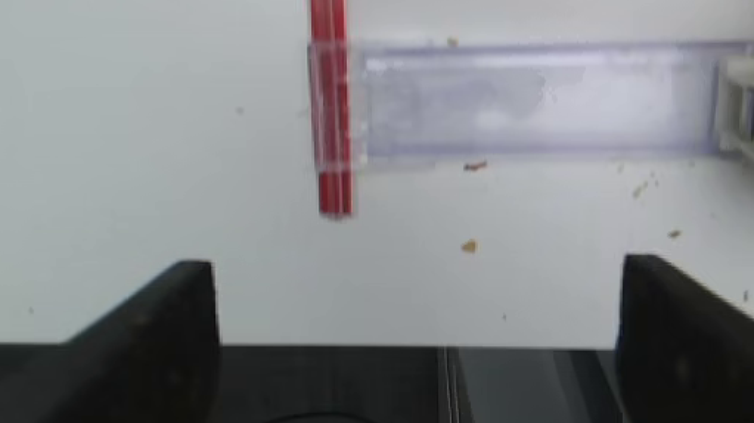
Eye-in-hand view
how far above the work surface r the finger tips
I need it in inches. I'd estimate 4.3 inches.
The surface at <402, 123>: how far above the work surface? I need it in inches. Its height is 0.0 inches.
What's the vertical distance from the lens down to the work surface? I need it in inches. It's 8.5 inches up.
